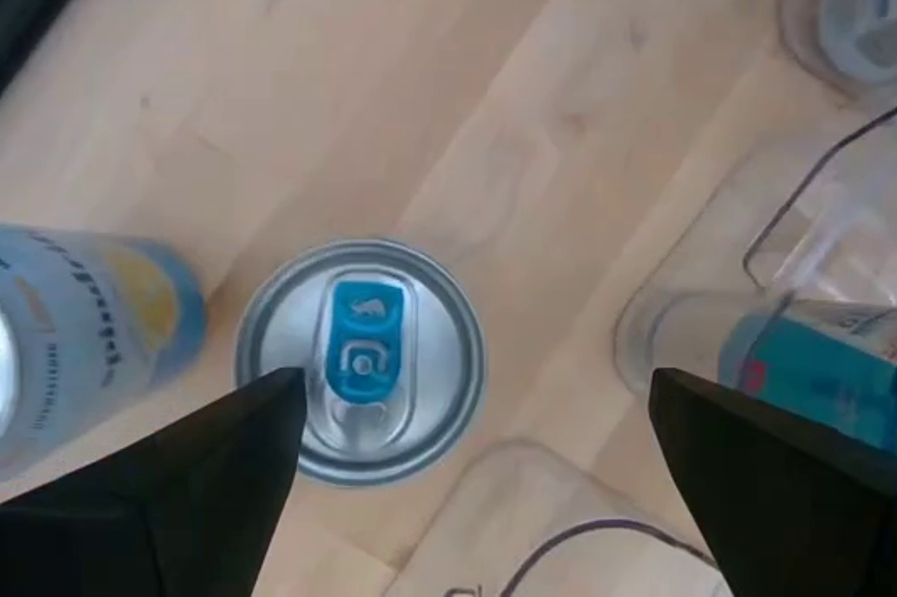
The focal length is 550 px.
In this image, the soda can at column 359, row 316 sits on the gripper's left.
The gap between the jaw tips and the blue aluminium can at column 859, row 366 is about 10.6 cm.
